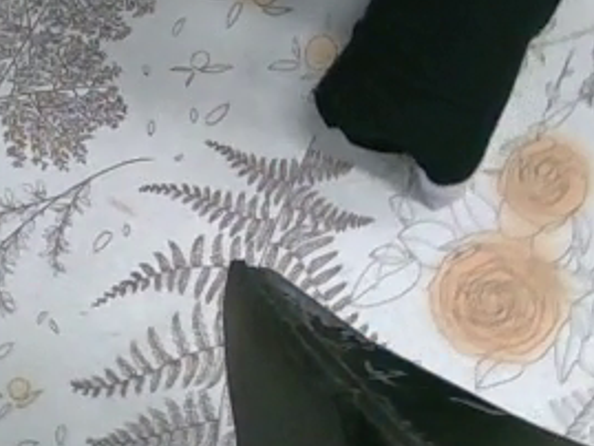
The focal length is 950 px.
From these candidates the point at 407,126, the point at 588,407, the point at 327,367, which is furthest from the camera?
the point at 588,407

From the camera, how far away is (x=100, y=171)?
33.1 cm

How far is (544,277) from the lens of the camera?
32.6 cm

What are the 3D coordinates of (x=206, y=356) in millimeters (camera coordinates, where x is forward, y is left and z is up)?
(322, 31, -45)

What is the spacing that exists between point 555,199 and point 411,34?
76mm

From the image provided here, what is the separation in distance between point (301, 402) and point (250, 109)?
0.240m

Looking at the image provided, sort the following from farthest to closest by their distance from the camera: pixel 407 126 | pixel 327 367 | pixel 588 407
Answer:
pixel 588 407 → pixel 407 126 → pixel 327 367

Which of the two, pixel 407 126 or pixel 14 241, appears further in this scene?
pixel 14 241

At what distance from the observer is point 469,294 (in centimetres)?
32.5

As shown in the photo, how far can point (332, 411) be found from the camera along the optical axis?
9.1 centimetres

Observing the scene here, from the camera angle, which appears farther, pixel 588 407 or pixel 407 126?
pixel 588 407

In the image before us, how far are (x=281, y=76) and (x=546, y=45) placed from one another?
8.6cm

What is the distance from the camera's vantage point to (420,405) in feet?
0.309

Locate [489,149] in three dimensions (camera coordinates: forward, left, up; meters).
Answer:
(0.332, -0.060, 0.025)

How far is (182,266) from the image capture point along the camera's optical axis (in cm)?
32.6

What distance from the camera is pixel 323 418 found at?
9.4 centimetres

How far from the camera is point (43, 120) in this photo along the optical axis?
33.4 cm

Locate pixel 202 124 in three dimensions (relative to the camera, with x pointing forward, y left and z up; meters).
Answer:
(0.334, 0.034, 0.034)

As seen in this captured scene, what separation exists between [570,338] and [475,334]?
2.8 centimetres

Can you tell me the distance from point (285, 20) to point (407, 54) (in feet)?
0.198

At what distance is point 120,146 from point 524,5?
0.137 meters

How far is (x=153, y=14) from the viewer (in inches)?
13.36
